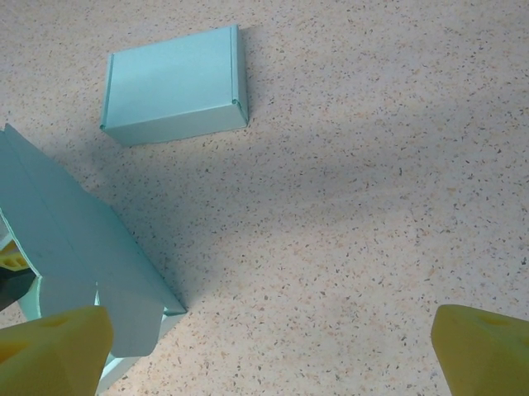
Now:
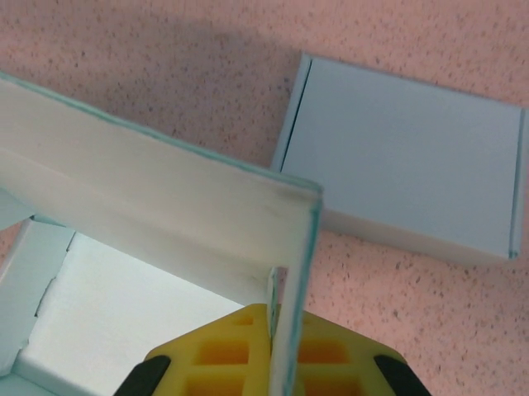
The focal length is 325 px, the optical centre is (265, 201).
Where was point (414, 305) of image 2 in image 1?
[217, 161]
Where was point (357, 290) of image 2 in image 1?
[183, 167]
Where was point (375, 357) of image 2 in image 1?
on the gripper
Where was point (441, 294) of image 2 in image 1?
[232, 149]
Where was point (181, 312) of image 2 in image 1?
hidden
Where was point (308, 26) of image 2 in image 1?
[129, 40]
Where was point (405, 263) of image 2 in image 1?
[207, 141]
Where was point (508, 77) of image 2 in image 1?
[251, 13]
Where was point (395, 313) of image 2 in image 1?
[207, 170]
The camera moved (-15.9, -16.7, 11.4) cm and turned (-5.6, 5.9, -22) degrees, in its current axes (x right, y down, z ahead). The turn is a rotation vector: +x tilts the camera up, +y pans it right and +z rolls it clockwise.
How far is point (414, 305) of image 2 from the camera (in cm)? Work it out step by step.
In image 1: (217, 161)
Lens distortion: small
Corrected for the turn = (217, 161) rotated by (5.6, -5.9, 22) degrees = (207, 106)
Shift in x = 207 - 414 = -207 px
Pixels from centre = 207 - 265 = -58 px
Depth = (focal length · move right - pixels from centre · move ahead) / shift = (325 · (-15.9) - (-58) · 11.4) / (-207) = (-5167.5 - (-661.2)) / (-207) = -4506.3 / (-207) = 21.8 cm
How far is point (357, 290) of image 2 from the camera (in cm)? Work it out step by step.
In image 1: (183, 167)
Lens distortion: small
Corrected for the turn = (183, 167) rotated by (5.6, -5.9, 22) degrees = (171, 97)
Shift in y = 97 - 290 = -193 px
Pixels from centre = 97 - 201 = -104 px
Depth = (focal length · move down - pixels from centre · move ahead) / shift = (325 · (-16.7) - (-104) · 11.4) / (-193) = (-5427.5 - (-1185.6)) / (-193) = -4241.9 / (-193) = 22.0 cm
